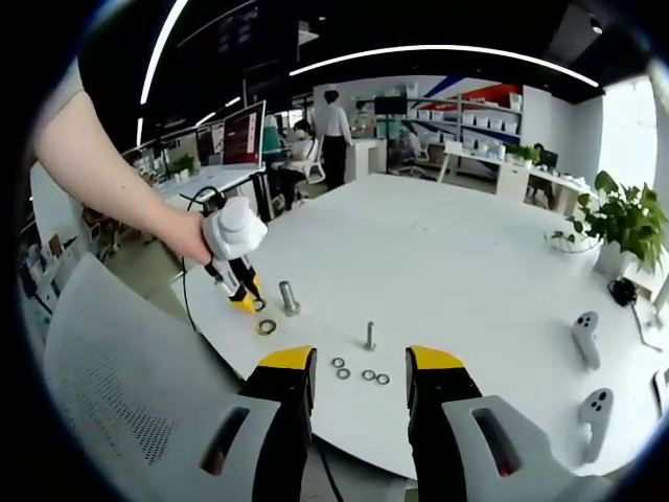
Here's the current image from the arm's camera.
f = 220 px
Which is farther away in this picture, point (473, 246) or point (411, 90)?
(A) point (473, 246) (B) point (411, 90)
=> (B)
How far is point (263, 286) from point (411, 90)?
(A) 6.0 m (B) 2.9 m
=> (A)
From the camera, how far is point (317, 172)?
(A) 2.8 m (B) 1.3 m (C) 5.9 m
=> (A)
What's the range from the camera to point (263, 286)?
(A) 0.4 m (B) 0.8 m
=> (A)
Tell me how far into the scene point (482, 111) sits, measured from the camera.
(A) 3.6 m (B) 0.9 m (C) 1.8 m (D) 7.1 m
=> (A)
Work out how far point (422, 137) is from the camera's viewpoint.
(A) 9.3 m (B) 4.8 m
=> (B)
Depth reading at point (181, 341)?
(A) 0.3 m (B) 0.5 m (C) 0.2 m
=> (A)
Roughly how far is point (181, 341) from point (473, 246) in the actual scene?
(A) 0.2 m (B) 0.4 m (C) 0.7 m (D) 1.3 m
=> (C)
